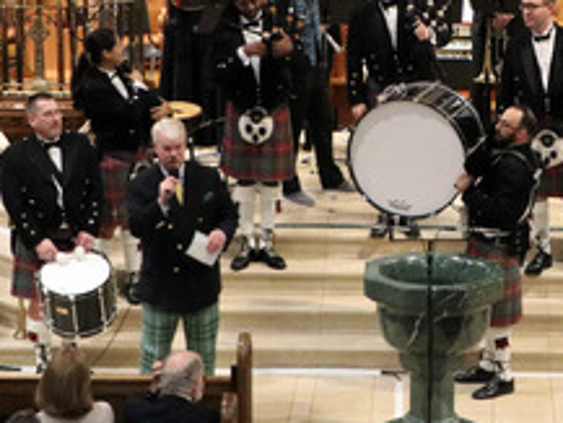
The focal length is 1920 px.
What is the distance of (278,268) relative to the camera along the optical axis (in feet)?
39.8

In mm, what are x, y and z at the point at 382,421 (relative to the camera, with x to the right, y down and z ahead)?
(562, 1163, 10703)

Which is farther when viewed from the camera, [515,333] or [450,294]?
[515,333]

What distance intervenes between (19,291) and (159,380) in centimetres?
280

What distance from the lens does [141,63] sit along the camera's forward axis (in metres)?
13.7

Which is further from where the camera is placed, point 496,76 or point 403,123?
point 496,76

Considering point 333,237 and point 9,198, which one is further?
point 333,237

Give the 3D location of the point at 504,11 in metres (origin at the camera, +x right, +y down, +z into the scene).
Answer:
(1.36, -1.23, 11.68)

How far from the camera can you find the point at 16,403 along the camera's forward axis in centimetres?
868

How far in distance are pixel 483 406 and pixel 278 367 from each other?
1.35 meters

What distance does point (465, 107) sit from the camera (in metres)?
9.75

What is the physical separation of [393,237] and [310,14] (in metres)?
1.53

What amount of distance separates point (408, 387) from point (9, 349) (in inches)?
92.6

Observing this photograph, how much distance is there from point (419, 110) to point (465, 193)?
0.91 m

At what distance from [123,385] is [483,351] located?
124 inches

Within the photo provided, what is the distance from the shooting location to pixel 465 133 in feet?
32.1

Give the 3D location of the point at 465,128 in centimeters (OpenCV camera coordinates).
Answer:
(94, -42, 977)

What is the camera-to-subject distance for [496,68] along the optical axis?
13180mm

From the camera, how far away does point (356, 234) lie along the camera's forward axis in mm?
12354

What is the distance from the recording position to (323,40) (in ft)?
41.2

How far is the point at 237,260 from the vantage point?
12.2 meters

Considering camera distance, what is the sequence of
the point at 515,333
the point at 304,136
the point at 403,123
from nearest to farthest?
the point at 403,123 → the point at 515,333 → the point at 304,136

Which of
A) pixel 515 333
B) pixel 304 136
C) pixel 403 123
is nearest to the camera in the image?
pixel 403 123
